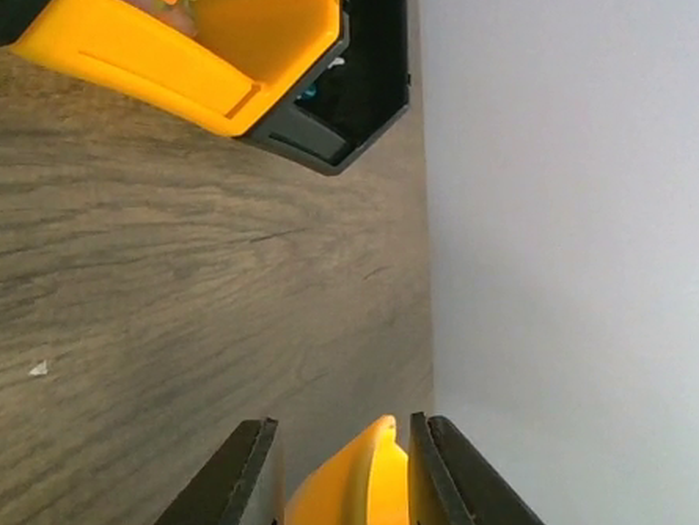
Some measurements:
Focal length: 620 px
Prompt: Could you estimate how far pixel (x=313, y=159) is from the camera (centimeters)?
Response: That's 35.0 cm.

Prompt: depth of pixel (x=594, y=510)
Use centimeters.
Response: The camera is 75.5 cm from pixel (x=594, y=510).

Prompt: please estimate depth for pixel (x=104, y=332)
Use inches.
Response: Depth: 9.5 in.

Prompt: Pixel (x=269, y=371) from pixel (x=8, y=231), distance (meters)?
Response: Just about 0.197 m.

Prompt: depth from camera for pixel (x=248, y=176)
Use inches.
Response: 13.7 in, roughly.

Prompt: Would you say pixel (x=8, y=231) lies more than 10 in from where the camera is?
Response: No.

